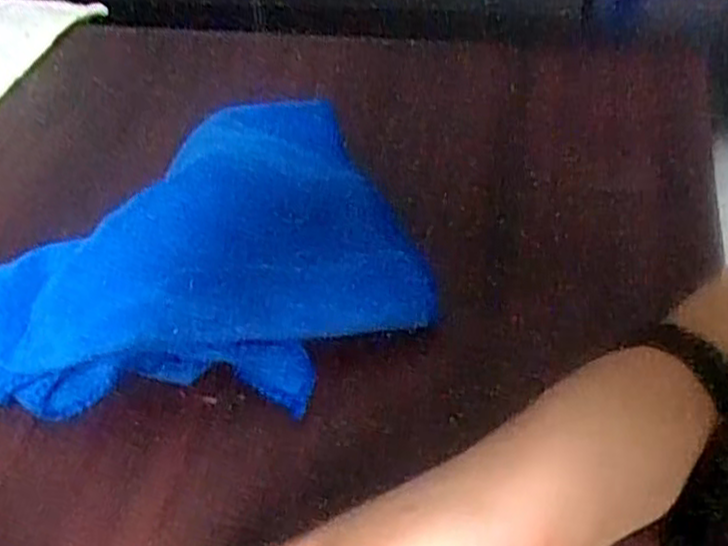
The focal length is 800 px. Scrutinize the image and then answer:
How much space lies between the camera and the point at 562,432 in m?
0.228

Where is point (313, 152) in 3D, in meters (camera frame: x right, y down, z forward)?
(-0.027, -0.065, 0.426)

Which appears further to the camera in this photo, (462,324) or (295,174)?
(295,174)

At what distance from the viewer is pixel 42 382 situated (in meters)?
0.359

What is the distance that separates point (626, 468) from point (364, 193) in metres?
0.221

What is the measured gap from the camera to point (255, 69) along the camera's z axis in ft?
1.971

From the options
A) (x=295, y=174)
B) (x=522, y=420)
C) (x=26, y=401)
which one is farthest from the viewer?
(x=295, y=174)

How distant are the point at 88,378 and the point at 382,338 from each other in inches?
5.39

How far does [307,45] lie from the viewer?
1.846ft

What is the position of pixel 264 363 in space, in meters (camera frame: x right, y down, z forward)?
(-0.045, 0.041, 0.358)

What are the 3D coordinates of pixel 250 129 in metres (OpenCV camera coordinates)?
(-0.061, -0.078, 0.432)

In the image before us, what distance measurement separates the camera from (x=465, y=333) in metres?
0.364

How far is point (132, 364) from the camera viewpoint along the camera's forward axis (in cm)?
37.0

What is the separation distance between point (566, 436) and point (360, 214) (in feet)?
0.645

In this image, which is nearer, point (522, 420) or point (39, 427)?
point (522, 420)

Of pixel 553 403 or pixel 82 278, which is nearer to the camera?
pixel 553 403

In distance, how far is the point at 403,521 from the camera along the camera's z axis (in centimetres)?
19.9

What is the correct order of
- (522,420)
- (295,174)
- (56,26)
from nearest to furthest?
(522,420)
(295,174)
(56,26)

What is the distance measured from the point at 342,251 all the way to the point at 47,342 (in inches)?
5.57

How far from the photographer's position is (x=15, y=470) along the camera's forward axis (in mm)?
354

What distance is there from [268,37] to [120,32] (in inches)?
4.76

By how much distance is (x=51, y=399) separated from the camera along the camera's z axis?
0.364 m
